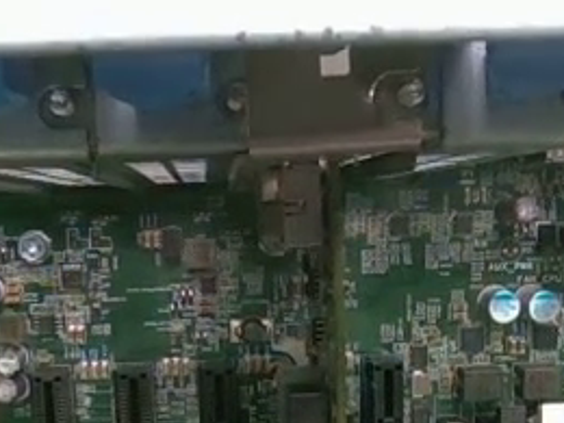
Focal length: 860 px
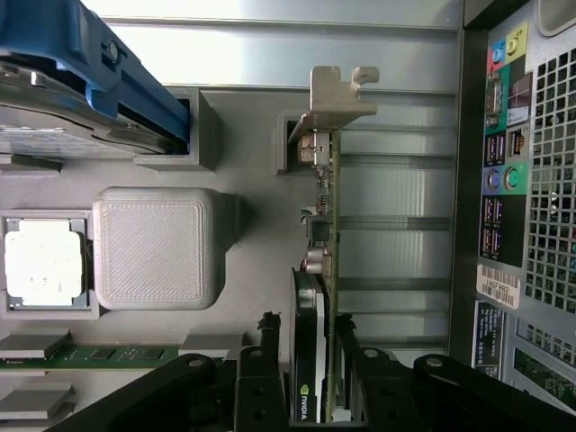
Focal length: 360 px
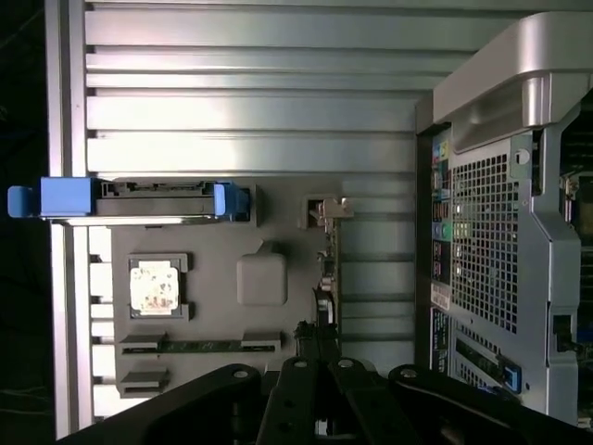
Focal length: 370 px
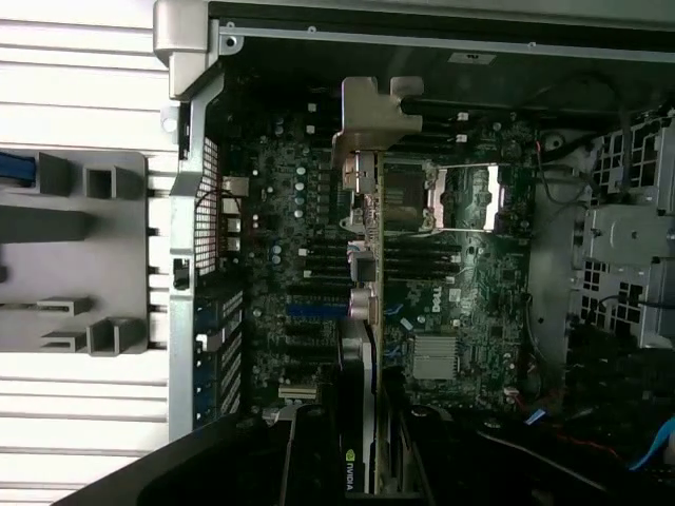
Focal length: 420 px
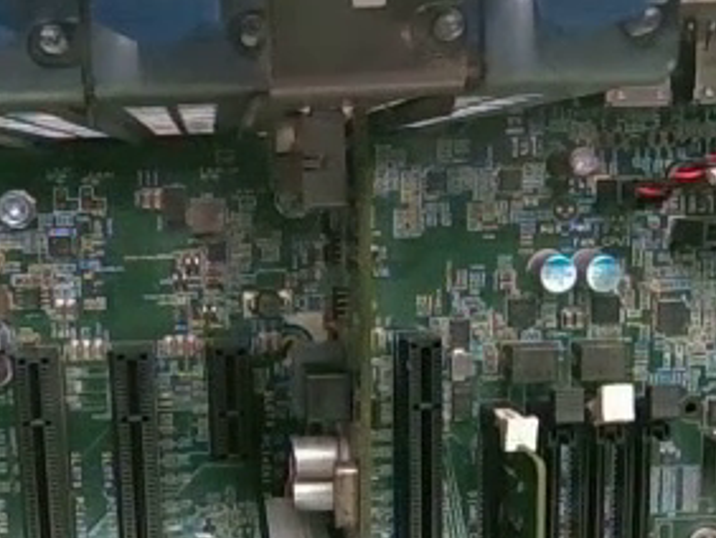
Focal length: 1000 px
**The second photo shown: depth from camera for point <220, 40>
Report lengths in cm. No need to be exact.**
In camera coordinates, point <220, 40> has a depth of 22 centimeters.

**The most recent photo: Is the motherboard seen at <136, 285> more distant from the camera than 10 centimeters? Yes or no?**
Yes.

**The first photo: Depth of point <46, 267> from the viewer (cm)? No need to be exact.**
Point <46, 267> is at a depth of 21 centimeters.

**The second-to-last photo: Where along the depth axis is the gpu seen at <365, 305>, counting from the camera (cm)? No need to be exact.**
The gpu seen at <365, 305> sits 16 centimeters from the camera.

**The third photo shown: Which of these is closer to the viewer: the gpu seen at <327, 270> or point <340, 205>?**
Of the gpu seen at <327, 270> and point <340, 205>, the one in front from the camera's view is point <340, 205>.

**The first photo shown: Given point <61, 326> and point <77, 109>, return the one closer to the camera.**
Comparing how far point <61, 326> and point <77, 109> are from the camera, the nearer is point <77, 109>.

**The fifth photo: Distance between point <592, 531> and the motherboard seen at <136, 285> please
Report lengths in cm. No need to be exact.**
The direct distance between point <592, 531> and the motherboard seen at <136, 285> works out to 12 centimeters.

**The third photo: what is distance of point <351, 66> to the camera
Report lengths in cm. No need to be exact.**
The depth of point <351, 66> is 35 centimeters.

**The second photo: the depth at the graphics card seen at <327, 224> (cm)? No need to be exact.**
The distance between the lens and the graphics card seen at <327, 224> is 15 centimeters.

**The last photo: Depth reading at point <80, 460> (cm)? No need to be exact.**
The camera is separated from point <80, 460> by 21 centimeters.

